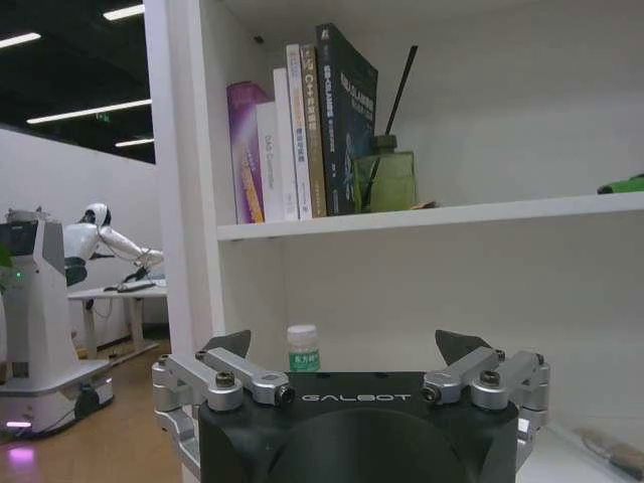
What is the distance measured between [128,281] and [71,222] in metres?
1.183

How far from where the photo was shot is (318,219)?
1.577 ft

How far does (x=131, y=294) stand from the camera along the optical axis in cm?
307.2

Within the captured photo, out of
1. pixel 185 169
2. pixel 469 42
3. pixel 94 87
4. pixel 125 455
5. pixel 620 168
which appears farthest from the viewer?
pixel 94 87

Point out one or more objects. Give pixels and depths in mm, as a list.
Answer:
- small green-labelled bottle (303, 349): 513 mm

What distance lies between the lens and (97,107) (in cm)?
604.9

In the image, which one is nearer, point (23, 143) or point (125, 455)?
point (125, 455)

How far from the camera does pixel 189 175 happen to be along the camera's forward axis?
79.9 centimetres

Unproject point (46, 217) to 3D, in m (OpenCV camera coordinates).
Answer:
(-1.715, -0.170, 2.435)

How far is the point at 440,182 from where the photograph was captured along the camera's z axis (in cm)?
67.4

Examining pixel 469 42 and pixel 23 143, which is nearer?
pixel 469 42

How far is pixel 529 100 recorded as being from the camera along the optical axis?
633 millimetres

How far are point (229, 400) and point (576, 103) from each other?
706mm

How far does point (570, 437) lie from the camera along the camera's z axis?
0.555 metres

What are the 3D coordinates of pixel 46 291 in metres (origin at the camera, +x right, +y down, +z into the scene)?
(-1.663, 0.278, 2.360)

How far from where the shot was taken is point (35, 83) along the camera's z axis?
18.148 ft

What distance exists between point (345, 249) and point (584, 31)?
0.509 metres

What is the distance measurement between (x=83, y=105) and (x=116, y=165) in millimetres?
2373
